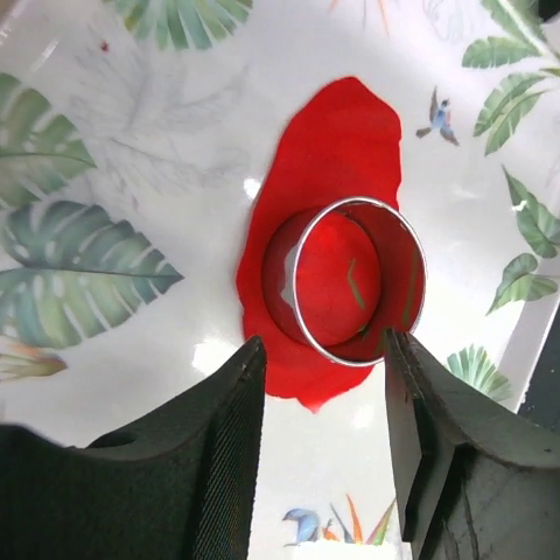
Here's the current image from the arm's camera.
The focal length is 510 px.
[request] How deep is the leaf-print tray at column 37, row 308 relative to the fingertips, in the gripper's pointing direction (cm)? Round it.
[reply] Roughly 3 cm.
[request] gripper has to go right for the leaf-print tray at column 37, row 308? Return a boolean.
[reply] false
